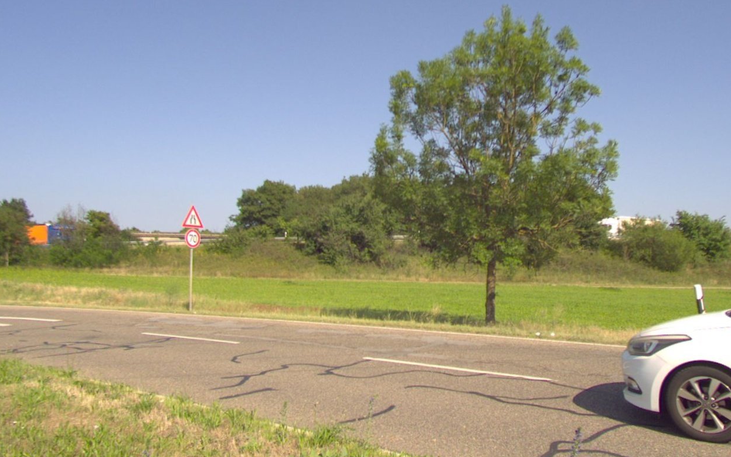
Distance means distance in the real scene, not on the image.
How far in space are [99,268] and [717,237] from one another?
66525mm

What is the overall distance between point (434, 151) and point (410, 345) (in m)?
5.74

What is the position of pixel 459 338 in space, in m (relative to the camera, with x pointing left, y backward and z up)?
(-1.82, -11.08, -2.04)

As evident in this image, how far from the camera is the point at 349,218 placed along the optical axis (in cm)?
6159

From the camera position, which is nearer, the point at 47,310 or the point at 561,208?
the point at 561,208

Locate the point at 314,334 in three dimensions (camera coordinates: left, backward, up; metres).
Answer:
(1.03, -11.94, -2.11)

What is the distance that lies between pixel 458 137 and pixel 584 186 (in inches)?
143

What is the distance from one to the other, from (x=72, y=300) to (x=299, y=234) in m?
37.4

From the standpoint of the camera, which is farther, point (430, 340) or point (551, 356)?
point (430, 340)

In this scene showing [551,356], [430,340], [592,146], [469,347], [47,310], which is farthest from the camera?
[47,310]

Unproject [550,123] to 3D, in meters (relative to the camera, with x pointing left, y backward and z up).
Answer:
(-4.26, -13.38, 2.33)

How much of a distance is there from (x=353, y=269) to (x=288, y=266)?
6.68 meters

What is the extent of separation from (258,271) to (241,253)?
693cm

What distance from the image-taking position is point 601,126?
45.5ft

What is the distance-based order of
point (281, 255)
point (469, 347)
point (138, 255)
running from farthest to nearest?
point (138, 255) > point (281, 255) > point (469, 347)

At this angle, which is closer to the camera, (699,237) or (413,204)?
(413,204)

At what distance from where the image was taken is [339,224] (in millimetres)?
61320

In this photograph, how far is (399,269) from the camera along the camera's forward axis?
193 feet

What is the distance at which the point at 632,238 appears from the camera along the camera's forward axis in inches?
2430

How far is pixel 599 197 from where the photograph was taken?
13018mm

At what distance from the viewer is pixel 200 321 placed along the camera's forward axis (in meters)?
15.5

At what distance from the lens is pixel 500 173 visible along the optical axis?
12856 millimetres

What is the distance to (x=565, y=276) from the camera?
5564 cm
